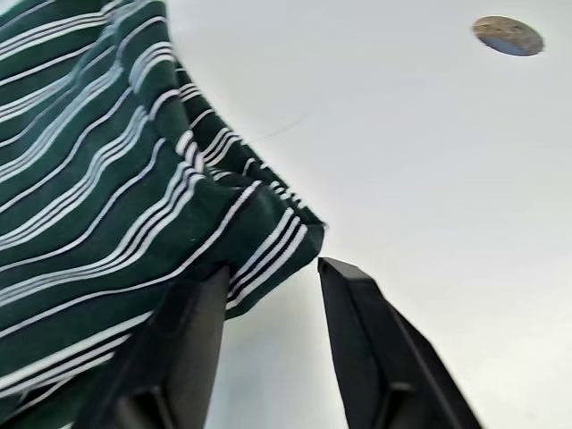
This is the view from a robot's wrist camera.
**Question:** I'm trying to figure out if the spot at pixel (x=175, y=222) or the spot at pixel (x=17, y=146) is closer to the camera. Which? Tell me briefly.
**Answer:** I'd say the spot at pixel (x=175, y=222).

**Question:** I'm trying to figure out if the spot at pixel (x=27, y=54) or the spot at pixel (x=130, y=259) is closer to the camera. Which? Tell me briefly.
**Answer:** I'd say the spot at pixel (x=130, y=259).

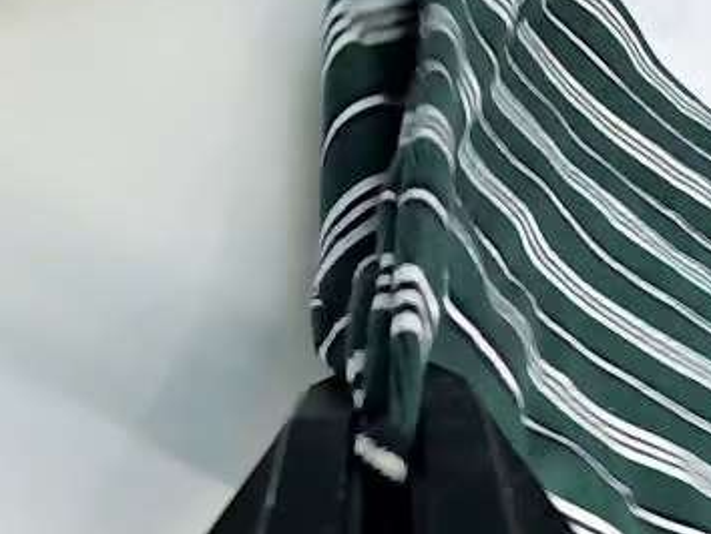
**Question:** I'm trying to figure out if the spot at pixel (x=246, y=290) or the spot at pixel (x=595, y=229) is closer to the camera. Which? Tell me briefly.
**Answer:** I'd say the spot at pixel (x=246, y=290).

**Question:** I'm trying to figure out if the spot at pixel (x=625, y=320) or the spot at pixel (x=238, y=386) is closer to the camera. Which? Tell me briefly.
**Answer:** I'd say the spot at pixel (x=238, y=386).

